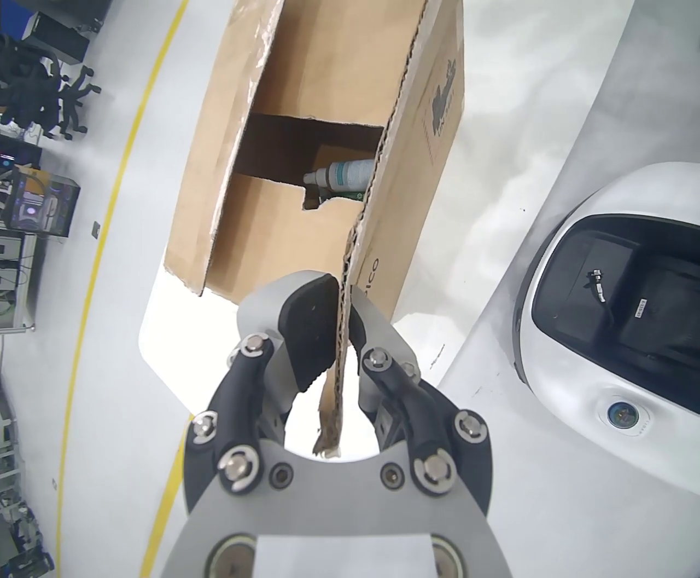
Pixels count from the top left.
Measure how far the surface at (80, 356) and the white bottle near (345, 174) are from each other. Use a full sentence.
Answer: The estimated distance from the white bottle near (345, 174) to the surface at (80, 356) is 2752 mm.
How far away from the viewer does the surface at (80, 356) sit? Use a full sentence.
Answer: The surface at (80, 356) is at a depth of 1978 mm.
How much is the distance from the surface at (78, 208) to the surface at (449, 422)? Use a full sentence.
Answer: The distance separating the surface at (78, 208) and the surface at (449, 422) is roughly 3054 mm.
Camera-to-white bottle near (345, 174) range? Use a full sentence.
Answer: The white bottle near (345, 174) sits 332 mm from the camera.
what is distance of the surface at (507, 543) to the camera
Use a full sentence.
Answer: From where the picture was taken, the surface at (507, 543) is about 728 mm away.
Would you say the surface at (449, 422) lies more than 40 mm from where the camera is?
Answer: Yes
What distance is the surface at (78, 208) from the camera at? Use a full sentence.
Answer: The distance between the lens and the surface at (78, 208) is 2038 mm.
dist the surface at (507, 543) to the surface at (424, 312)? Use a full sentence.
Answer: The direct distance between the surface at (507, 543) and the surface at (424, 312) works out to 938 mm.
